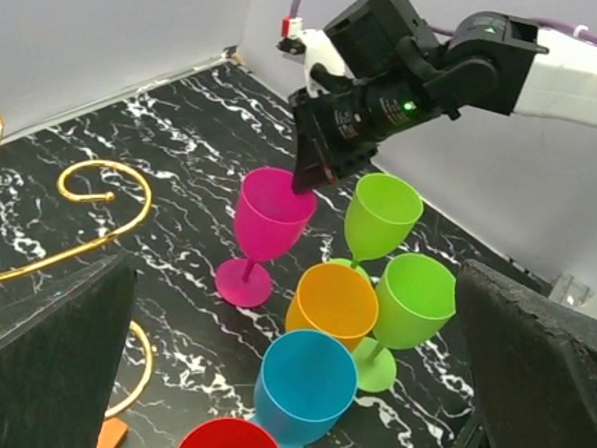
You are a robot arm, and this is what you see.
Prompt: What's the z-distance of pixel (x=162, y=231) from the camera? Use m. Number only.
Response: 0.721

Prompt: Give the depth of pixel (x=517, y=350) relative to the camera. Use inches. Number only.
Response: 4.2

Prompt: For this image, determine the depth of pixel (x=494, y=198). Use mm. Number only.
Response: 894

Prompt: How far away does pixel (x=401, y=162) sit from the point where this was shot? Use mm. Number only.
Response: 978

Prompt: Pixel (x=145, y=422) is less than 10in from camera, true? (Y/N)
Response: N.

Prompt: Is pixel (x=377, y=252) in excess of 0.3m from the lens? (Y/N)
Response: Y.

